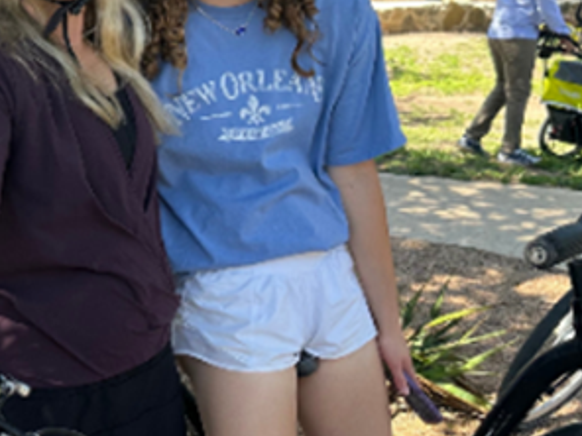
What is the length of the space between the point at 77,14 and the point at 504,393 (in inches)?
42.3

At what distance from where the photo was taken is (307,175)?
2.24m

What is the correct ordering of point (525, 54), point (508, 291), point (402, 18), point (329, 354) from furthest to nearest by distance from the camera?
1. point (402, 18)
2. point (525, 54)
3. point (508, 291)
4. point (329, 354)

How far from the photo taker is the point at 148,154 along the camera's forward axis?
6.54ft

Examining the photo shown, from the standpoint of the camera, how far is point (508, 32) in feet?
28.9

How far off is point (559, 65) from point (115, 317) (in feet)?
25.0

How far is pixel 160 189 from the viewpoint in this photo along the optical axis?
2185 mm

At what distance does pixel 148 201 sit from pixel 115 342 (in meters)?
0.27

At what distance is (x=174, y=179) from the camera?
7.13 ft

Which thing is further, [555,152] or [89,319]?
[555,152]

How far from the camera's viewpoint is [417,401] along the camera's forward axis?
7.96 feet

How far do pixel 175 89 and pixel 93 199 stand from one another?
1.26 ft

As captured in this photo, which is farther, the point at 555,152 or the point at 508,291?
the point at 555,152

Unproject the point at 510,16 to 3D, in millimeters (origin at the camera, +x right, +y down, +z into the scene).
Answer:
(1696, -1579, 8798)

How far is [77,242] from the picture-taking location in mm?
1859

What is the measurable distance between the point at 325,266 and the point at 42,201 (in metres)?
0.67

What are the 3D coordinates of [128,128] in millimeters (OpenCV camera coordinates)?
(-297, -164, 1971)

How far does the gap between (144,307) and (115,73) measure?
0.45 m

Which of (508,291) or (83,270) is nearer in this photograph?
(83,270)

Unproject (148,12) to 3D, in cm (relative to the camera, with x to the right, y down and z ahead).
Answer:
(-29, -42, 217)

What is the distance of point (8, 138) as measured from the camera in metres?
1.75

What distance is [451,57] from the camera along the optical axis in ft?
50.4

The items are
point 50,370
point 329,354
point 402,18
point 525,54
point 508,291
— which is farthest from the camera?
point 402,18
